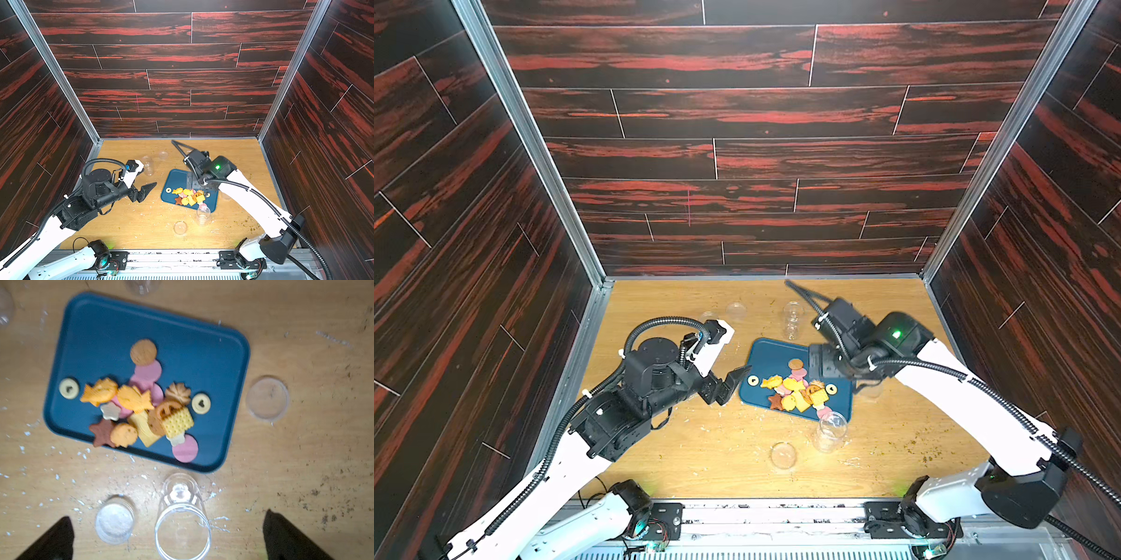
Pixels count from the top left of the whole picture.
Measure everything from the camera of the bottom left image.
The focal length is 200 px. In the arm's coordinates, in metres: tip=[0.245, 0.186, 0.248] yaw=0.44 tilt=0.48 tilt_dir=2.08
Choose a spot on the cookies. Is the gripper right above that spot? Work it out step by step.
Cookies: at (140, 402)
Spot straight below the gripper: (173, 447)
Error right in the picture ≈ -0.052 m
Error up in the picture ≈ 0.068 m
Picture right, in the arm's axes = (cos(yaw), sin(yaw)) = (cos(0.44), sin(0.44)) = (0.905, 0.426)
Picture up, in the arm's axes = (-sin(yaw), cos(yaw)) = (-0.426, 0.905)
Move = error right · picture right + error up · picture up = -0.052 · (0.905, 0.426) + 0.068 · (-0.426, 0.905) = (-0.076, 0.039) m
Goal = tip + move = (0.245, 0.186) + (-0.076, 0.039) = (0.169, 0.225) m
Length of the move = √((-0.076)² + 0.039²) = 0.085 m
Lined up (within 0.02 m)? 0.085 ≥ 0.02, so no
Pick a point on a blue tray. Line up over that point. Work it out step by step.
Blue tray: at (93, 328)
Spot straight below the gripper: (173, 447)
Error right in the picture ≈ -0.135 m
Error up in the picture ≈ 0.185 m
Picture right, in the arm's axes = (cos(yaw), sin(yaw)) = (cos(0.44), sin(0.44)) = (0.905, 0.426)
Picture up, in the arm's axes = (-sin(yaw), cos(yaw)) = (-0.426, 0.905)
Move = error right · picture right + error up · picture up = -0.135 · (0.905, 0.426) + 0.185 · (-0.426, 0.905) = (-0.201, 0.110) m
Goal = tip + move = (0.245, 0.186) + (-0.201, 0.110) = (0.044, 0.296) m
Length of the move = √((-0.201)² + 0.110²) = 0.229 m
Lined up before the move (within 0.02 m)? 0.229 ≥ 0.02, so no
